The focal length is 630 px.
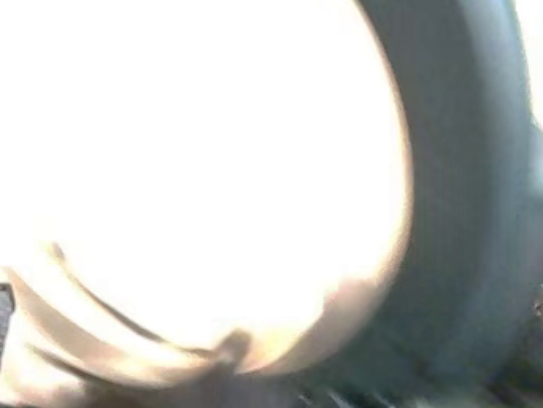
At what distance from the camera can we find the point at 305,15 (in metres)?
0.233

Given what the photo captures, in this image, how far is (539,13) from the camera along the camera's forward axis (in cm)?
31.8

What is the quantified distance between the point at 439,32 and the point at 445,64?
0.011m

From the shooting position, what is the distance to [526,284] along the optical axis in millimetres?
272

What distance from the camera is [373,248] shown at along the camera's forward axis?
0.274 meters

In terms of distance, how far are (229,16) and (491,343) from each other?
0.591ft

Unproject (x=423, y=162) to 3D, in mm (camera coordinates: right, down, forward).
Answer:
(58, -16, 249)

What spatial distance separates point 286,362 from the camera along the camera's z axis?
0.313 m

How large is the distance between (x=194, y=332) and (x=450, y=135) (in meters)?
0.160

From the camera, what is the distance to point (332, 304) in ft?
0.961

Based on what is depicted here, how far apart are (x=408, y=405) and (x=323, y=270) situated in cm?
8.5

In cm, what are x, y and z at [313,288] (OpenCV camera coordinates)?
(1.9, 4.0, 29.3)

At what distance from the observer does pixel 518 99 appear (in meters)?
0.236

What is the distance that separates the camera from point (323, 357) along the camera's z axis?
307mm

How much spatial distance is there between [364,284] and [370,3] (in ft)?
0.390

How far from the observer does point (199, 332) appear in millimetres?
318

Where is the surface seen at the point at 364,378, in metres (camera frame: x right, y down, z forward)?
(0.045, 0.086, 0.307)

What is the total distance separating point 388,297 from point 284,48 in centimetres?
11.8
